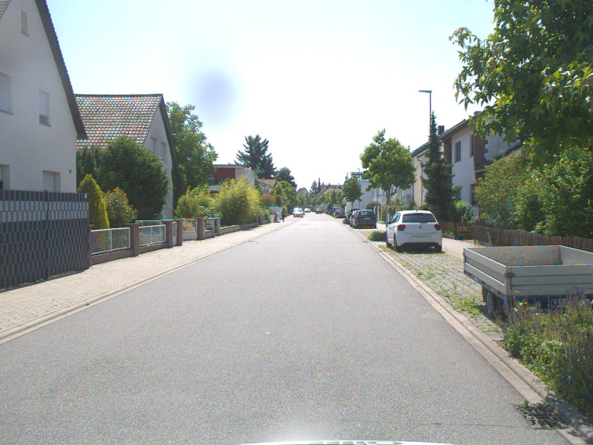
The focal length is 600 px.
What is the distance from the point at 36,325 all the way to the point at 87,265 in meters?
7.29

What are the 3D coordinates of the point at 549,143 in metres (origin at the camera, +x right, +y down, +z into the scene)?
(2.46, -0.74, 5.72)

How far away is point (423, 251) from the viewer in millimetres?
21340

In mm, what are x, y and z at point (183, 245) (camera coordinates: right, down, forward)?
(-4688, 916, 25138)

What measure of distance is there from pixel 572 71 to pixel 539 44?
1.41 meters

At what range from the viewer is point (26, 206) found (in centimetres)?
1257

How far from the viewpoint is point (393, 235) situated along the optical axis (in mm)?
22402

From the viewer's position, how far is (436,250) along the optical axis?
21.8 metres

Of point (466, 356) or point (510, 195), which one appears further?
point (510, 195)

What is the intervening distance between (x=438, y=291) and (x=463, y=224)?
1894 cm

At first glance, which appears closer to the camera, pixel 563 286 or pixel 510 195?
pixel 563 286

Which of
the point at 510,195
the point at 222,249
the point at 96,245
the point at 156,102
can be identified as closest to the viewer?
the point at 96,245

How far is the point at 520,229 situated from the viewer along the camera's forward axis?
1936 cm

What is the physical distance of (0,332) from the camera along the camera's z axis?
26.4 ft

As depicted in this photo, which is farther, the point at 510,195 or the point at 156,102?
the point at 156,102

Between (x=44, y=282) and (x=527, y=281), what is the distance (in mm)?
9883

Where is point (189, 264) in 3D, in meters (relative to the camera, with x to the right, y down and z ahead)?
(-3.03, 1.15, 17.20)

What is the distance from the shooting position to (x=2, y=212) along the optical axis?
38.6 ft

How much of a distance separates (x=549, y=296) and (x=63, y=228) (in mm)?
11032

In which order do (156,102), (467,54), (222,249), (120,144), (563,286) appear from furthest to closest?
(156,102) > (120,144) > (222,249) > (563,286) > (467,54)

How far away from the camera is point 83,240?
15.4 metres

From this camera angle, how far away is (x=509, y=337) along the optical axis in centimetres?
655

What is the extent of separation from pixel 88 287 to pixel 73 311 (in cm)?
255
